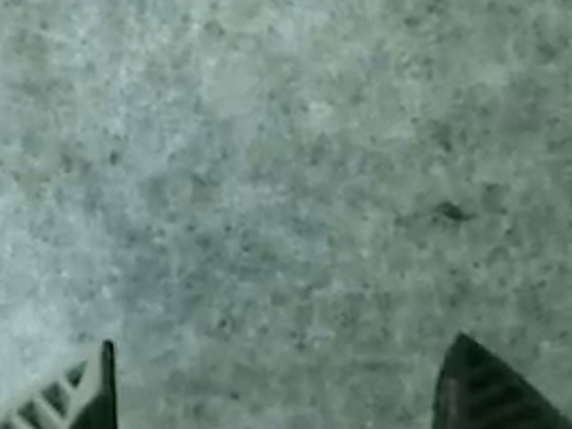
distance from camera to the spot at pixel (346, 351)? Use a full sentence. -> The z-distance from the camera to the spot at pixel (346, 351) is 0.139 meters.
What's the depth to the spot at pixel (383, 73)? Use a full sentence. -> In this image, the depth of the spot at pixel (383, 73) is roughly 0.135 meters.
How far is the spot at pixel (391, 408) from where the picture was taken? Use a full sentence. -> The camera's distance to the spot at pixel (391, 408) comes out to 0.141 meters.
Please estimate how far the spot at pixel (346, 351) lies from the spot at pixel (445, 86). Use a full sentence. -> Taking depth into account, the spot at pixel (346, 351) and the spot at pixel (445, 86) are 0.040 meters apart.
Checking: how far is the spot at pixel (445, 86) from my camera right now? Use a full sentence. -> From the lens, the spot at pixel (445, 86) is about 0.136 meters away.
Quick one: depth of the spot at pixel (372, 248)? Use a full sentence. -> The scene depth at the spot at pixel (372, 248) is 0.138 meters.
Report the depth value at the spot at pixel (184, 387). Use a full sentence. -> In camera coordinates, the spot at pixel (184, 387) has a depth of 0.136 meters.
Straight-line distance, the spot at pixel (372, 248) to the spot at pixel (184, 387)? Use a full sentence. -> Going straight from the spot at pixel (372, 248) to the spot at pixel (184, 387) covers 0.033 meters.
